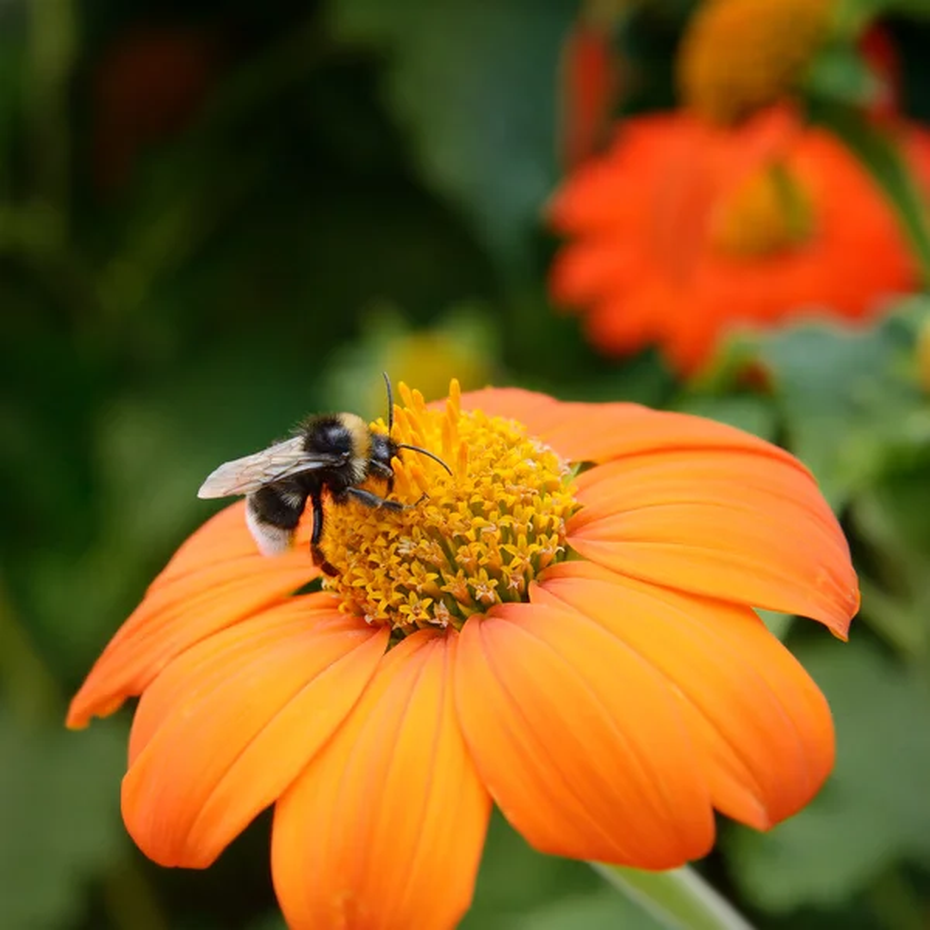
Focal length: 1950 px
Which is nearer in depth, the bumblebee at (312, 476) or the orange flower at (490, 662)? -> The orange flower.
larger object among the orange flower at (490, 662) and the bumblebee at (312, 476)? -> The orange flower.
